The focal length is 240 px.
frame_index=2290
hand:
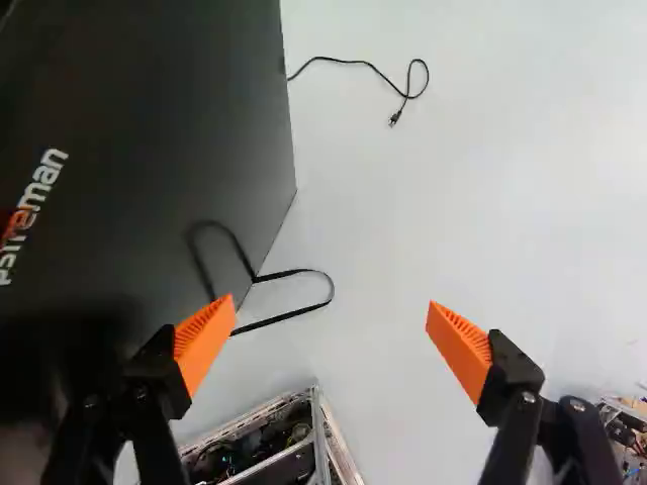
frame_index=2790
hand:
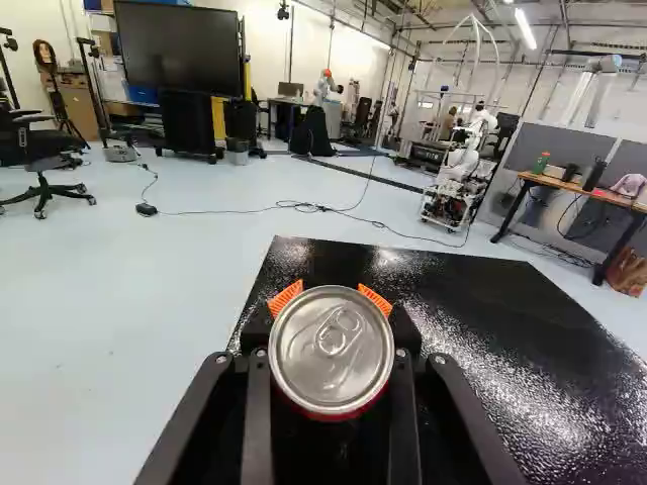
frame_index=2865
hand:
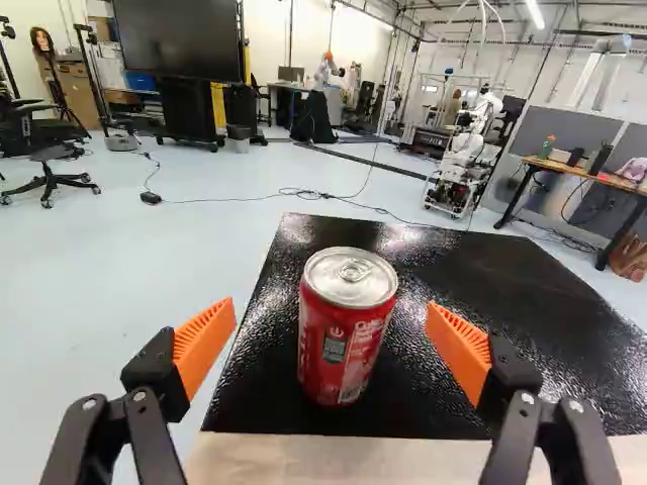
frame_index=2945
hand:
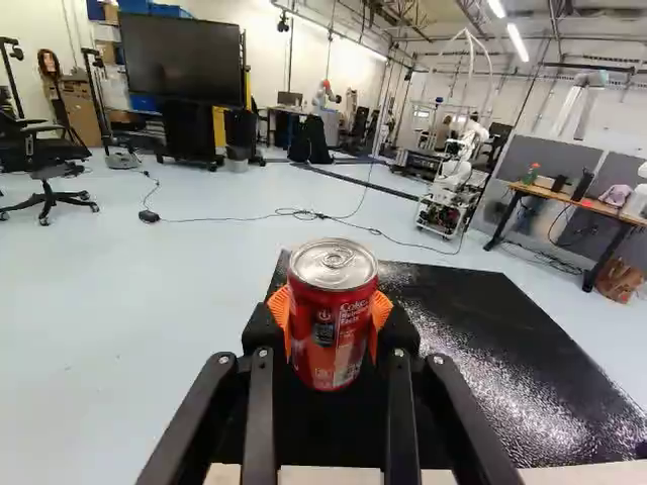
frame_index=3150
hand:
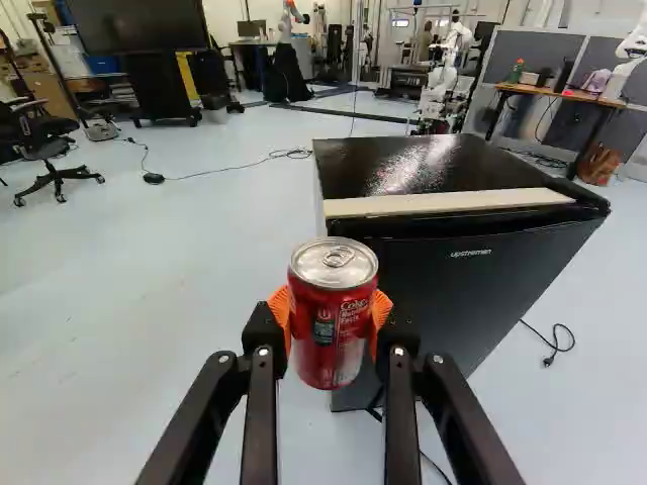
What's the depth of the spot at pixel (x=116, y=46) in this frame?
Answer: Around 2802 mm.
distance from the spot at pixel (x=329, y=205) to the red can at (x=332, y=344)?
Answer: Around 270 mm.
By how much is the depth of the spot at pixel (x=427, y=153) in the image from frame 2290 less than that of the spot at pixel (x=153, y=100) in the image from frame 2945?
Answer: 3073 mm.
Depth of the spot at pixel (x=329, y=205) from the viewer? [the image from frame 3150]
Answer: Around 404 mm.
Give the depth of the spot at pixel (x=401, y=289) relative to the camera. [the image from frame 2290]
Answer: Around 885 mm.
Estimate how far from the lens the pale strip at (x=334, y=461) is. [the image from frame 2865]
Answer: Around 160 mm.
